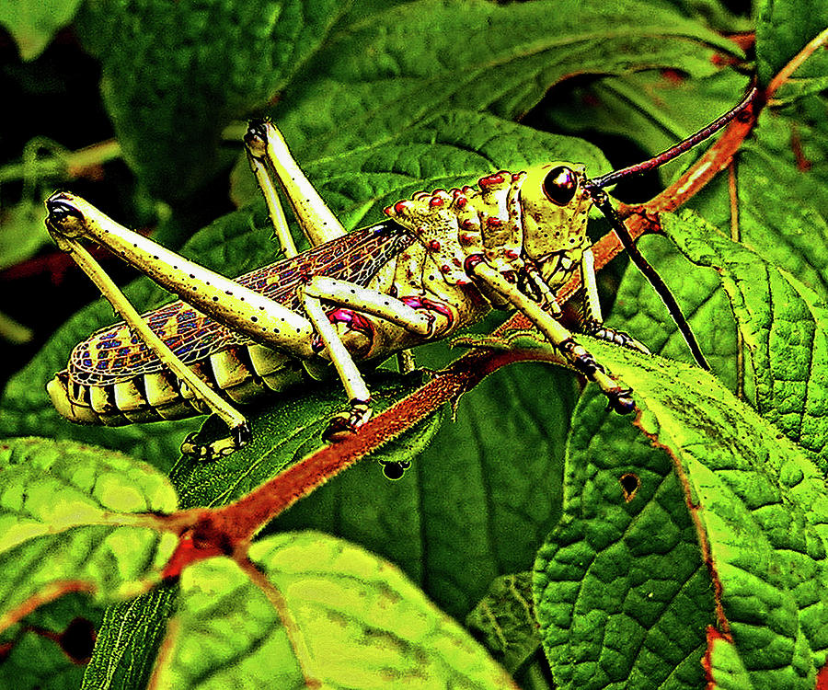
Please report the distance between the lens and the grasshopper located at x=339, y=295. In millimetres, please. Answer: About 156 mm from the camera.
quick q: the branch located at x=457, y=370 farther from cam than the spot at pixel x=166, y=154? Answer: no
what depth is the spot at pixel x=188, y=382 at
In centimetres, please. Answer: That's 15.5 cm.
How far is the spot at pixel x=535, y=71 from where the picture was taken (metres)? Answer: That's 0.192 m.
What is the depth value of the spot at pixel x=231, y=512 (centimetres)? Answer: The camera is 12.2 cm from the spot at pixel x=231, y=512.
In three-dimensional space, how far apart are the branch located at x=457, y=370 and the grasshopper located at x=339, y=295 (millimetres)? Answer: Best guess: 24 mm.
